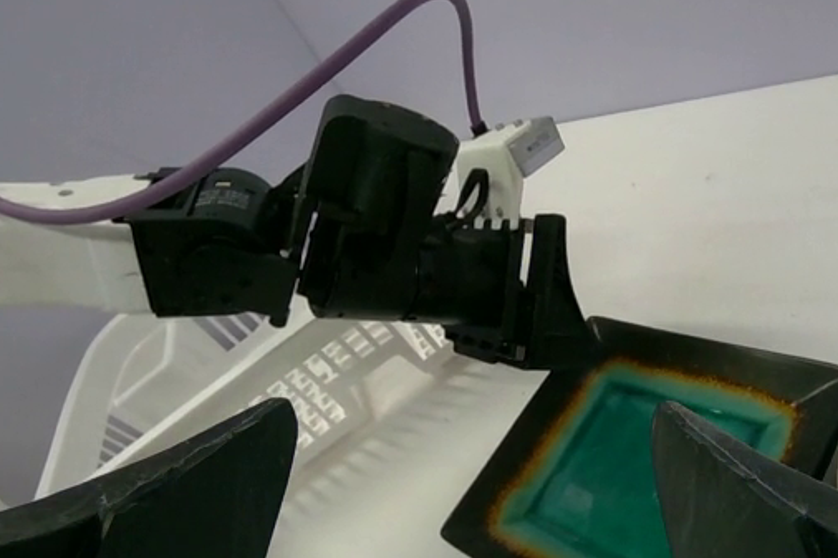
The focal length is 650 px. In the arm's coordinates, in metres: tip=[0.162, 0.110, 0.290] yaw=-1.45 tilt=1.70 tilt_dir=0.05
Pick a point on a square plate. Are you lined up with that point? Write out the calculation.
Square plate: at (558, 517)
Where the gripper would land, going straight down: below the image
Offset right in the image ≈ -0.087 m
Offset up in the image ≈ 0.137 m
Image right, in the arm's axes = (cos(yaw), sin(yaw)) = (cos(-1.45), sin(-1.45)) = (0.121, -0.993)
Image up, in the arm's axes = (-sin(yaw), cos(yaw)) = (0.993, 0.121)
Move = offset right × image right + offset up × image up = -0.087 × (0.121, -0.993) + 0.137 × (0.993, 0.121) = (0.126, 0.103) m
New position = tip + move = (0.162, 0.110) + (0.126, 0.103) = (0.288, 0.213) m
Distance to move = √(0.126² + 0.103²) = 0.163 m
Lined up (within 0.02 m)? 0.163 ≥ 0.02, so no
